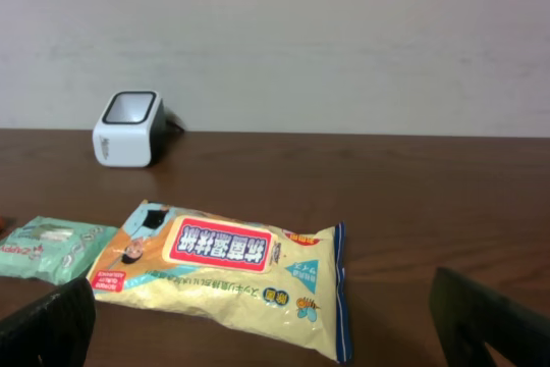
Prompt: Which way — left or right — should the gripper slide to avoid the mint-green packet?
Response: Right

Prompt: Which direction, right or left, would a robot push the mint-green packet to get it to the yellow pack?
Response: Right

